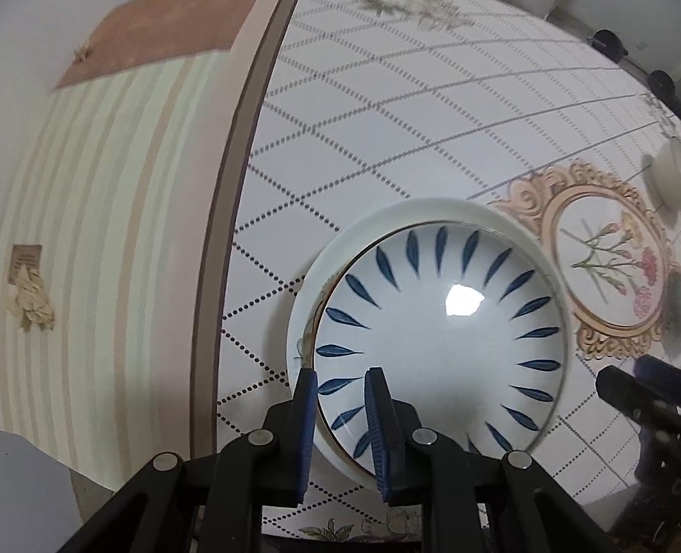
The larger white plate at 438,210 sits 19.2 centimeters from the camera.
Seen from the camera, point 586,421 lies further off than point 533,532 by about 17.6 centimeters.
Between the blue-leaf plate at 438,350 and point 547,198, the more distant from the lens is point 547,198.
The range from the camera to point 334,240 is 18.9 centimeters.
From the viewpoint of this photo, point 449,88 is 24.9 centimeters away.
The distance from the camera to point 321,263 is 18.6 centimeters.
